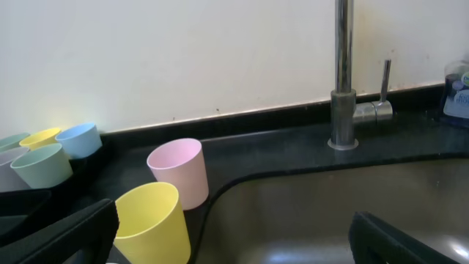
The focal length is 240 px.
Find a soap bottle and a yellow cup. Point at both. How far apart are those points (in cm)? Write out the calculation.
Soap bottle: pixel (453, 111), depth ≈ 40.6 cm
Yellow cup: pixel (41, 138), depth ≈ 52.3 cm
Gap in the image plane ≈ 79.8 cm
Depth gap = 52.3 - 40.6 = 11.7 cm
Total distance = √(gap in the image plane² + depth gap²) = √(79.8² + 11.7²) = 80.7 cm
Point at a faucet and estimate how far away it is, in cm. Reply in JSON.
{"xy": [349, 114], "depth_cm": 37.9}
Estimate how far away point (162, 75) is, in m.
0.492
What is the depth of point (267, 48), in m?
0.456
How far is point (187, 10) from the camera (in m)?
0.440
